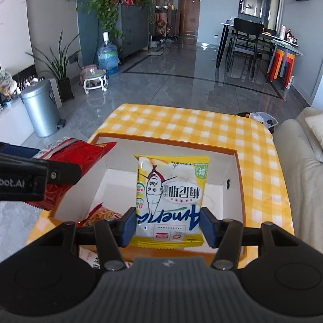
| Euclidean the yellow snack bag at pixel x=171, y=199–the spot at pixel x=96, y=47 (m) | 2.76 |
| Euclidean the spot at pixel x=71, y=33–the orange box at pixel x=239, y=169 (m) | 2.34 |
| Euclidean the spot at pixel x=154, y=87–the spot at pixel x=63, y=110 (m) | 0.94 |
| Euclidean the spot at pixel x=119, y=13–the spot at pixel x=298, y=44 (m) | 2.60 |
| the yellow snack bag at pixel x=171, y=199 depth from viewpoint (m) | 0.13 |
